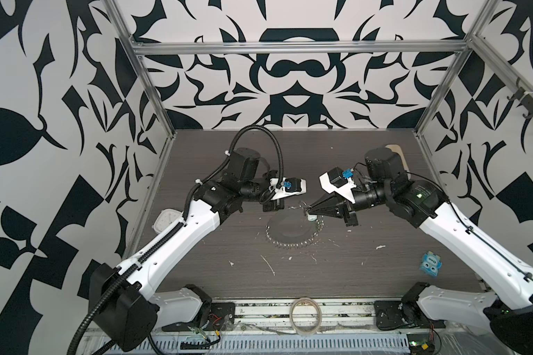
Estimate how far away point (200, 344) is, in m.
0.737
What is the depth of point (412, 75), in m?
1.060
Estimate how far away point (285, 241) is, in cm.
69.1
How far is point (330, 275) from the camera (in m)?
0.828
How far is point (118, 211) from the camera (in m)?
0.897
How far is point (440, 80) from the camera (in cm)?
106.9
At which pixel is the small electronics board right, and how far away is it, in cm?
(417, 343), 73.1 cm
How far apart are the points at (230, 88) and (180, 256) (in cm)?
78.4
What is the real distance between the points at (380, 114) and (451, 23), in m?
0.422
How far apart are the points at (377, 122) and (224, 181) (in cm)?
90.4
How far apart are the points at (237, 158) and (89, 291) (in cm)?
33.1
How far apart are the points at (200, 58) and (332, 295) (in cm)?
94.3
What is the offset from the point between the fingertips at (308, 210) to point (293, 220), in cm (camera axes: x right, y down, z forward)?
-3.5, 2.8, 2.4
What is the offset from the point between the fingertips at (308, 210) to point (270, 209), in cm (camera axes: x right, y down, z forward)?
-9.1, 0.4, 3.7
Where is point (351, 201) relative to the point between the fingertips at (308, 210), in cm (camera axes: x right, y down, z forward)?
8.5, -3.1, -5.4
